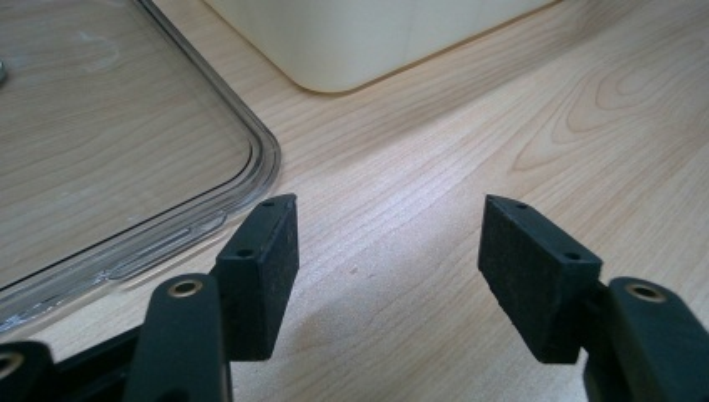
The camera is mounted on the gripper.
the point at x=313, y=17 depth value = 152 mm
deeper object, the point at x=534, y=39 vs the point at x=338, y=287 = the point at x=534, y=39
deeper of the point at x=86, y=186 and the point at x=280, y=96 = the point at x=280, y=96
farther of the point at x=405, y=173 and the point at x=480, y=56 = the point at x=480, y=56
the point at x=86, y=186–the point at x=338, y=287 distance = 110 mm
the point at x=534, y=39 to the point at x=280, y=96 straight line = 170 mm
